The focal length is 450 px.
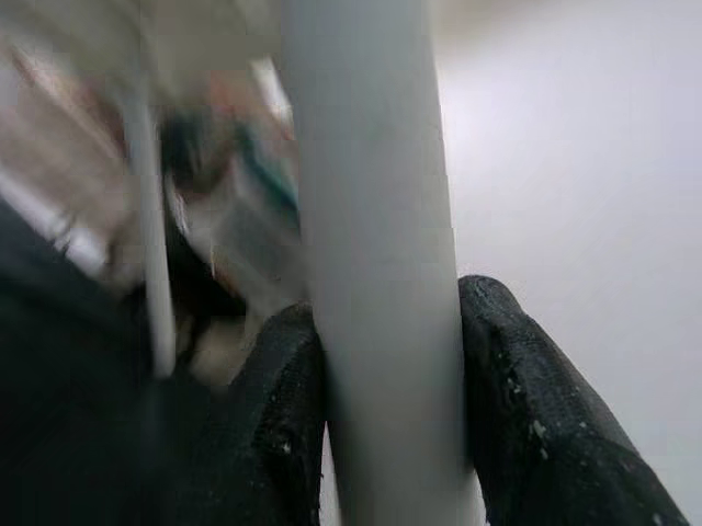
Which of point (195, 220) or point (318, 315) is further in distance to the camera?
point (195, 220)

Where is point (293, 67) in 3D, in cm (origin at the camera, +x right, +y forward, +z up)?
(-1.0, 7.6, 3.3)

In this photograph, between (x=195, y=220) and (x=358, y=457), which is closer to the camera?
(x=358, y=457)

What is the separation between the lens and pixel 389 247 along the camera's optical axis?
75 mm

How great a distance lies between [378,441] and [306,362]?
19mm

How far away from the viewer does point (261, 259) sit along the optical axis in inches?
37.89

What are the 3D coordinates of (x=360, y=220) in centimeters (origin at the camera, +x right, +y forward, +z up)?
(0.2, 7.6, 0.6)

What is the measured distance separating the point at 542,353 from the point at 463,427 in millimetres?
23

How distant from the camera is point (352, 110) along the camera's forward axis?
75 mm

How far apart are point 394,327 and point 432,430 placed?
0.019 m

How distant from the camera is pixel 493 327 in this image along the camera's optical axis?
0.244ft

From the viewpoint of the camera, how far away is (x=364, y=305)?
0.076 metres

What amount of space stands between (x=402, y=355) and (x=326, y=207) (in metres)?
0.028

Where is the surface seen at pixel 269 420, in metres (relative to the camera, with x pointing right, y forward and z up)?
(-0.011, 0.062, -0.023)

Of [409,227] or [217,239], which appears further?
[217,239]

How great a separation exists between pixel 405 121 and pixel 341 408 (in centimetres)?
5.2

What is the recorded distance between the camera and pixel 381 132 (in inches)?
2.92

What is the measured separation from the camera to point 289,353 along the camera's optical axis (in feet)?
0.243

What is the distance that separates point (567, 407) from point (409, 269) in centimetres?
3.1

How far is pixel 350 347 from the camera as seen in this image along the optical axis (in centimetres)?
7.8

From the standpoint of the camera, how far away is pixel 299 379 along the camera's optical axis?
71 millimetres
